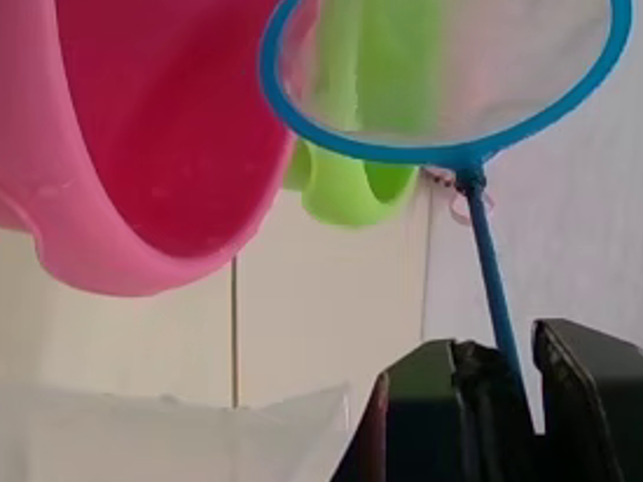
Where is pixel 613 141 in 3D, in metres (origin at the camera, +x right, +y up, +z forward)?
(0.232, 0.079, 0.715)

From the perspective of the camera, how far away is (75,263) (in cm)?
17.5

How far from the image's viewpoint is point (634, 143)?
71.0 centimetres

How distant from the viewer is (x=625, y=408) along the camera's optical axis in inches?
2.59

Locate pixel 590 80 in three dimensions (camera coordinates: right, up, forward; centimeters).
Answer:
(4.9, 2.9, 16.6)

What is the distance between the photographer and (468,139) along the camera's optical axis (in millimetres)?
166

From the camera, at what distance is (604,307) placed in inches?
29.22

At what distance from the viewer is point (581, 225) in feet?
2.408

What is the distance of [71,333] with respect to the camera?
308mm

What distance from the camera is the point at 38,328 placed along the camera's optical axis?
29.2cm

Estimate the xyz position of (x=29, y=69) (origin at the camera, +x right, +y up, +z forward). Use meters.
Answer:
(-0.043, 0.025, 0.145)

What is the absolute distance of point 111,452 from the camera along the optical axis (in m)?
0.221
